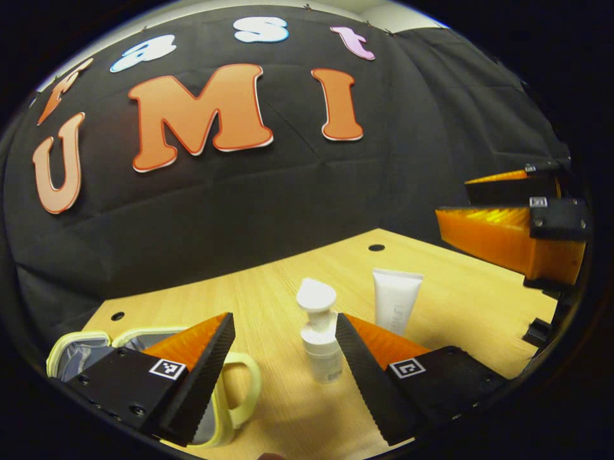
Is the white tube at (396, 307) nearer than 50 cm to the camera or not? Return a boolean. true
How far back from the lens is the wooden table at (272, 288)? Tell me briefly. The depth is 52.1 cm.
The surface at (394, 232): less than 40 cm from camera? Return a boolean. false
Quick one: the white pump bottle at (316, 338) nearer the lens than the surface at (341, 271)? Return a boolean. true
